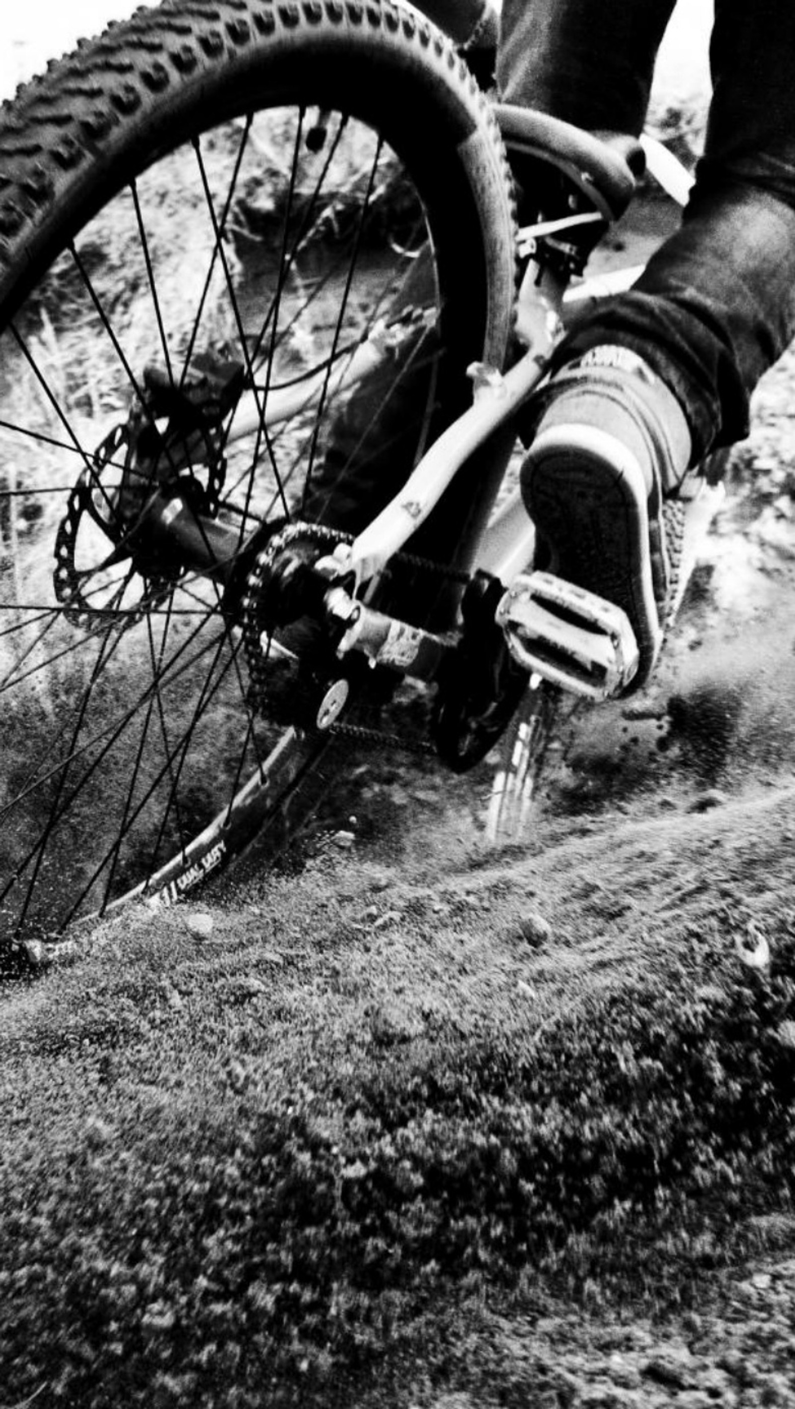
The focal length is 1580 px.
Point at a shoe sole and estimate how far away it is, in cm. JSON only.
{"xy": [595, 524], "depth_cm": 108.2}
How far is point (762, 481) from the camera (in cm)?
160.5
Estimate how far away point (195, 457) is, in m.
1.16
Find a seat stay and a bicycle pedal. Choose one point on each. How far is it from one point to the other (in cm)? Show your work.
Seat stay: at (447, 461), depth ≈ 113.2 cm
Bicycle pedal: at (568, 636), depth ≈ 112.6 cm
Gap across the image ≈ 15.2 cm
Depth gap = 113.2 - 112.6 = 0.6 cm
Straight-line distance = √(gap across the image² + depth gap²) = √(15.2² + 0.6²) = 15.2 cm
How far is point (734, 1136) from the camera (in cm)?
88.1
